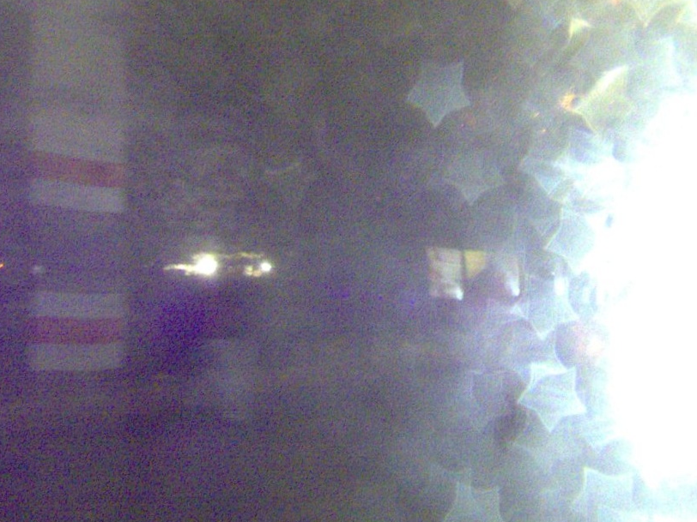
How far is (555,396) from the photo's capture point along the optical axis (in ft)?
34.4

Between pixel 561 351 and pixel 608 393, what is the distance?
5.62 m

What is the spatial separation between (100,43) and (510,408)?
6.97 meters

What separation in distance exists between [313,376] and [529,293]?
33.1 feet

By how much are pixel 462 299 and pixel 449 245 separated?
4.06 ft

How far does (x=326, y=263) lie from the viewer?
12363 mm

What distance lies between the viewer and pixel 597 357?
1556 centimetres

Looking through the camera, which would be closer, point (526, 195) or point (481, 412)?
point (481, 412)

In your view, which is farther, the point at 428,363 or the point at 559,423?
the point at 428,363

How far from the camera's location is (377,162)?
45.2ft

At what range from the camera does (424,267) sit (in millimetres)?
14341

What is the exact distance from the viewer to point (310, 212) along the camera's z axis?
12.7m

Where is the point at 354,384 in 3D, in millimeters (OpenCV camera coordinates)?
(75, 1481, 10612)

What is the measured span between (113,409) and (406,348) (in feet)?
20.8

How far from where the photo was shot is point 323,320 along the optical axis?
11922 mm

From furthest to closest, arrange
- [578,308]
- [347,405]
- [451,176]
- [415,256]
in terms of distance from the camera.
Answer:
1. [578,308]
2. [415,256]
3. [451,176]
4. [347,405]

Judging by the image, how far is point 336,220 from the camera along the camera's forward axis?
12520 millimetres

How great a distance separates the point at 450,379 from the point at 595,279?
10.1 metres

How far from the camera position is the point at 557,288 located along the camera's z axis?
18.9 metres

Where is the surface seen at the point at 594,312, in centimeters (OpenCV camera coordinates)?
(578, 118, 2076)

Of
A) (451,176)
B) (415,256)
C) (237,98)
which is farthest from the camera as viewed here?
(415,256)

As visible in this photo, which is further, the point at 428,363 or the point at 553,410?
the point at 428,363

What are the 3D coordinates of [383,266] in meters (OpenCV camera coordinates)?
(0.53, 0.07, 13.14)
